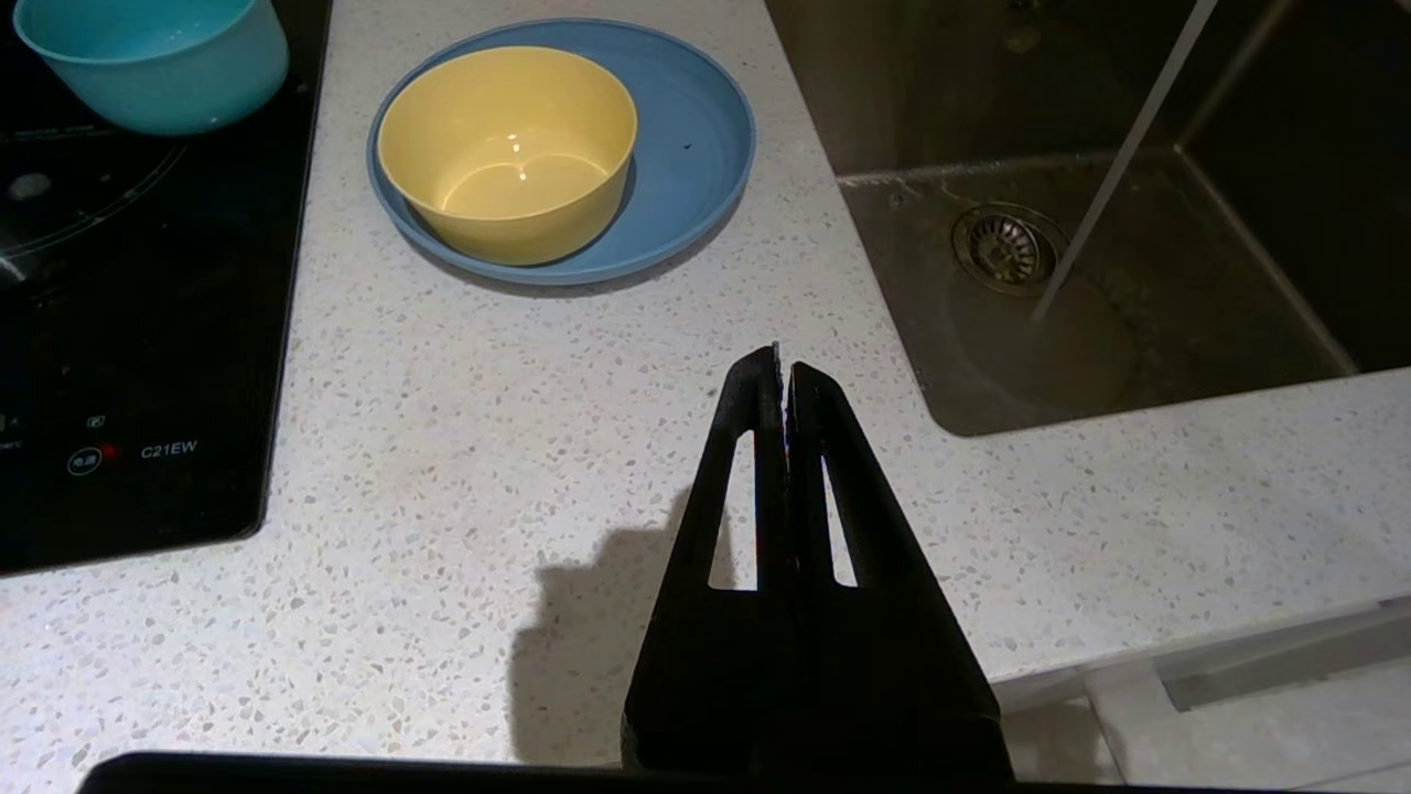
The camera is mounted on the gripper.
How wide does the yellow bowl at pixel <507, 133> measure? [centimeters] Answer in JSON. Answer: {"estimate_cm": 12.1}
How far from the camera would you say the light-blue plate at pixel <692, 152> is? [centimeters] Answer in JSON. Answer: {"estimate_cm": 38.1}
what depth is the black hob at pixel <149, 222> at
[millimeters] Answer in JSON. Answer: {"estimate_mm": 351}
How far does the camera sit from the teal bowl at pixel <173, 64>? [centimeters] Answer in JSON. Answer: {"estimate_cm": 33.6}
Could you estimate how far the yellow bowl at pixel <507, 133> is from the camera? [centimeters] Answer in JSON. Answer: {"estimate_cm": 37.4}
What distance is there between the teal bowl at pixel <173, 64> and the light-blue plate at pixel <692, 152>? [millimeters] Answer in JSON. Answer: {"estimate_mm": 251}
